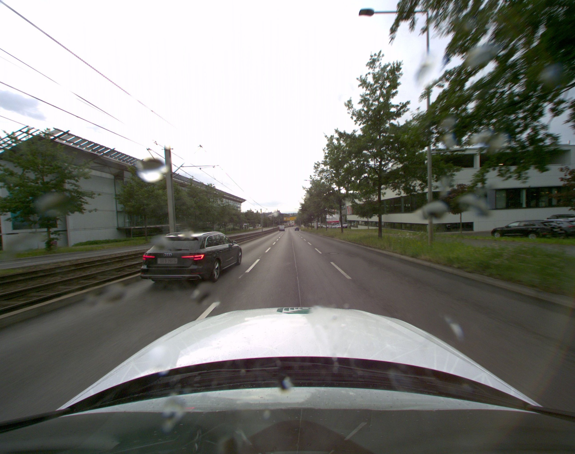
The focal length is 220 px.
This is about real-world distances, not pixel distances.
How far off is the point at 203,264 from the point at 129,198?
36.5 meters

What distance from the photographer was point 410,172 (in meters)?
12.8

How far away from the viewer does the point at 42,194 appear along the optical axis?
2078 cm

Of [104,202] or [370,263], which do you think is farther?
[104,202]

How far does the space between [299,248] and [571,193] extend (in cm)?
2051

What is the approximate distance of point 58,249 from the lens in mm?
23093

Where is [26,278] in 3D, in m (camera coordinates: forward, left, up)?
(8.35, 10.31, -2.02)

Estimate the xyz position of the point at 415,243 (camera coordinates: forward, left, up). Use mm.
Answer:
(10091, -5823, -831)

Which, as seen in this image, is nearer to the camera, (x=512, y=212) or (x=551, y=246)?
(x=551, y=246)

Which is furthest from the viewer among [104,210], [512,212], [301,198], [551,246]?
[301,198]

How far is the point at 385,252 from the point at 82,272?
13.8 m

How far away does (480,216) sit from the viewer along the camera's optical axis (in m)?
27.0

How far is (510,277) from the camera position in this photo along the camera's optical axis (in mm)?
5120

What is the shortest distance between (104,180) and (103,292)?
179 feet

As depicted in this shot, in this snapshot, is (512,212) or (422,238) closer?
(422,238)

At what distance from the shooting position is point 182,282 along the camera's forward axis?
14.9ft

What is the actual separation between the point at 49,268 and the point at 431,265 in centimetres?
1697

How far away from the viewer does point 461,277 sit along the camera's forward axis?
607 centimetres

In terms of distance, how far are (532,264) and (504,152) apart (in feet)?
11.4

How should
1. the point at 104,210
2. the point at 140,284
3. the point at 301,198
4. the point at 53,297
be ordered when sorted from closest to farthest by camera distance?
the point at 140,284, the point at 53,297, the point at 104,210, the point at 301,198

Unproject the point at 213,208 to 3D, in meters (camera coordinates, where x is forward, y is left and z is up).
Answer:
(52.86, 19.20, 4.12)

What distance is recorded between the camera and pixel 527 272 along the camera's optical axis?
17.2 feet

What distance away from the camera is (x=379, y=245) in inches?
515
